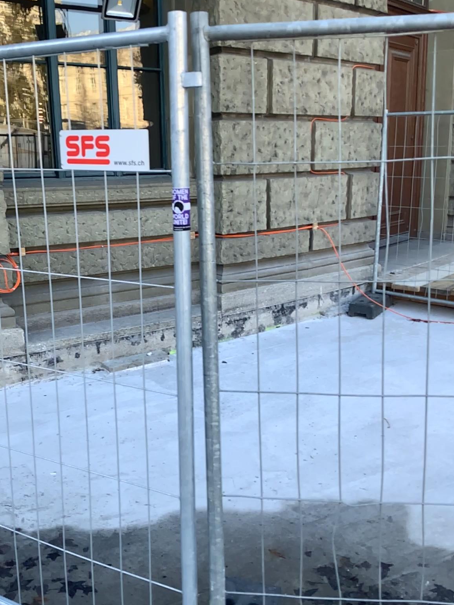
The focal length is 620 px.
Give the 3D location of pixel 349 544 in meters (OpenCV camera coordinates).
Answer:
(0.52, 1.03, 2.73)

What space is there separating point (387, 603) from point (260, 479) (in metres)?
1.11

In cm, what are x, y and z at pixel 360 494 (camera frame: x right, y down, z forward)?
(66, 95, 315)

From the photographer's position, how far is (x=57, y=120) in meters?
3.12

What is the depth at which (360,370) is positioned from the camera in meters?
4.63

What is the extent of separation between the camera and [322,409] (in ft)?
13.3

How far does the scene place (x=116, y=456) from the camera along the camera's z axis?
92.8 inches

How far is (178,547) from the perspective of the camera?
2690 millimetres

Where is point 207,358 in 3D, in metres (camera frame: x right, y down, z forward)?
(-0.05, 0.14, 1.56)

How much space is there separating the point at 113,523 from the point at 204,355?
1.59 meters

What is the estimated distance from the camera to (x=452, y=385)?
4365mm

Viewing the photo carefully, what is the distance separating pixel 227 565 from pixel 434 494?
122 cm

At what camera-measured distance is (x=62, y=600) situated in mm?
2393

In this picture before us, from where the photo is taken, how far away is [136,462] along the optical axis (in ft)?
10.9

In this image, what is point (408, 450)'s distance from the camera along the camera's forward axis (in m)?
3.55

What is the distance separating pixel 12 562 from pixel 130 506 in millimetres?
569

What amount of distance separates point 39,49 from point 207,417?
3.44 ft
